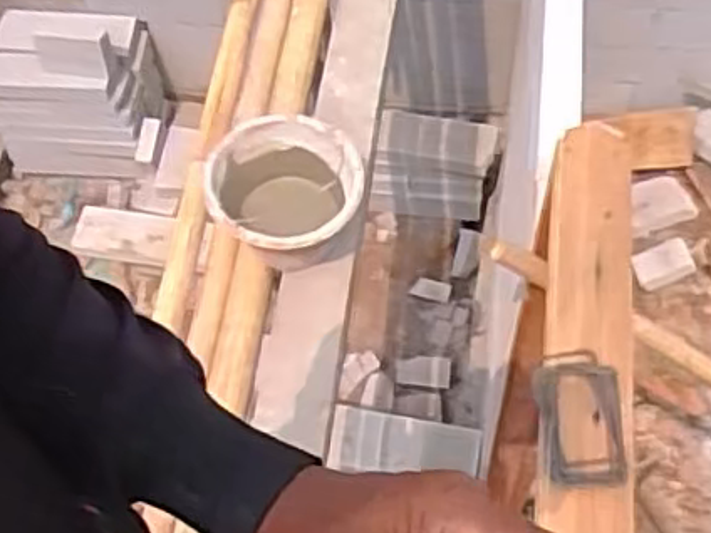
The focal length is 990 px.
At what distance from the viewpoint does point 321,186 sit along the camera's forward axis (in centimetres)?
155.6

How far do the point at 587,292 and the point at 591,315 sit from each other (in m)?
0.030

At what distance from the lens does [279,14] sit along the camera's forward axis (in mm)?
1952

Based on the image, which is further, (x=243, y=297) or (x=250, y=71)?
(x=250, y=71)

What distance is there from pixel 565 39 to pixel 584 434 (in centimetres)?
131.3

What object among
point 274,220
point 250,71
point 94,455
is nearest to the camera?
point 94,455

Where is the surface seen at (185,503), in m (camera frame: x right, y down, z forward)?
(-0.072, 0.100, 0.420)

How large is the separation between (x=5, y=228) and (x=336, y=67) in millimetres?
1456

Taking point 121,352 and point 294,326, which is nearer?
point 121,352

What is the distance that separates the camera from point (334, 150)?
1.573m

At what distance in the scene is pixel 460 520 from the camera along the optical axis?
0.368m

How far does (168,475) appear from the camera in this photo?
0.412 m

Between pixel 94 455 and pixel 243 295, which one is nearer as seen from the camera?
pixel 94 455

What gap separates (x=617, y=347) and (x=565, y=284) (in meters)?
0.106

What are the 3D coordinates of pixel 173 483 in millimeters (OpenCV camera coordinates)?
(-76, 90, 413)

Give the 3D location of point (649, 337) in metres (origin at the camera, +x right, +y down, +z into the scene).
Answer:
(0.479, 0.116, 1.639)

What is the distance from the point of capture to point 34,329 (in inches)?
16.37

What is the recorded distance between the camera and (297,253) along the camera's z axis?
1.576 metres

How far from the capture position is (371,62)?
74.05 inches

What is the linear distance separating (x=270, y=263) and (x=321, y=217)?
13.8cm

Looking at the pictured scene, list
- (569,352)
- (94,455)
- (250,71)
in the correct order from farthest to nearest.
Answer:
(250,71), (569,352), (94,455)

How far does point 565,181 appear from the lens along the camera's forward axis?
4.529ft

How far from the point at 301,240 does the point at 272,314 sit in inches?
7.24
